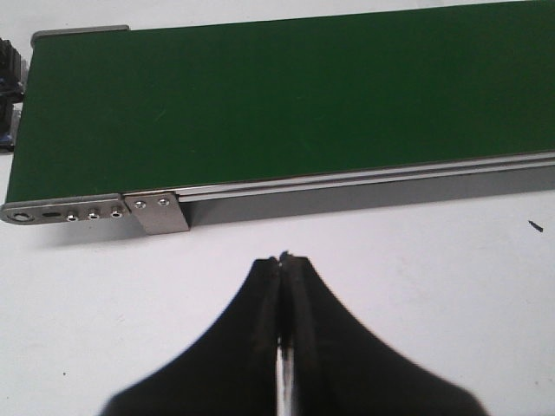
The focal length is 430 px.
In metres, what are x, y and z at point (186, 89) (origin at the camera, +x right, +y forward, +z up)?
(-0.071, 0.331, 0.078)

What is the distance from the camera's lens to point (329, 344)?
70 mm

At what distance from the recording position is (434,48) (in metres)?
0.35

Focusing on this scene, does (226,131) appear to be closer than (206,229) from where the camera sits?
Yes

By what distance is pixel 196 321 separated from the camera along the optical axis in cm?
32.1

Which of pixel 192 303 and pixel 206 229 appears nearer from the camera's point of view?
pixel 192 303

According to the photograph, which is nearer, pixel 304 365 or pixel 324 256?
pixel 304 365

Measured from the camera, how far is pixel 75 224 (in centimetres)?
35.4

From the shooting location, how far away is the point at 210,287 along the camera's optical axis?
1.093 ft

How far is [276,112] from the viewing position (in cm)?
32.3

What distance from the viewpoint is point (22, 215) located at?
0.29 meters

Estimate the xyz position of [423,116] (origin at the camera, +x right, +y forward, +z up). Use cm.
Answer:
(11.0, 32.3, 5.6)

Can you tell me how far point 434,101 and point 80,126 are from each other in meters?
0.27

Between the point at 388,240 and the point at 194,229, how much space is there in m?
0.16

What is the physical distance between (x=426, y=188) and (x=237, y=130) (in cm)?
17.8

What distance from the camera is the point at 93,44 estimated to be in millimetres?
349

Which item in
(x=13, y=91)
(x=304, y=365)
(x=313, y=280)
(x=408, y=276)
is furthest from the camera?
(x=13, y=91)

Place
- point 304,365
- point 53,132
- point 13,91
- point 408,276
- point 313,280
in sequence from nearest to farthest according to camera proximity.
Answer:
point 304,365, point 313,280, point 53,132, point 408,276, point 13,91

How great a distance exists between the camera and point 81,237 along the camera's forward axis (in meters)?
0.35

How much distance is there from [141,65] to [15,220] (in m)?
0.15

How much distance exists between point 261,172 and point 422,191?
0.524 ft

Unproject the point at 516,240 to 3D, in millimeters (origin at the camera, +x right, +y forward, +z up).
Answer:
(198, 358, -41)

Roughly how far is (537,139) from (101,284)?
13.56 inches
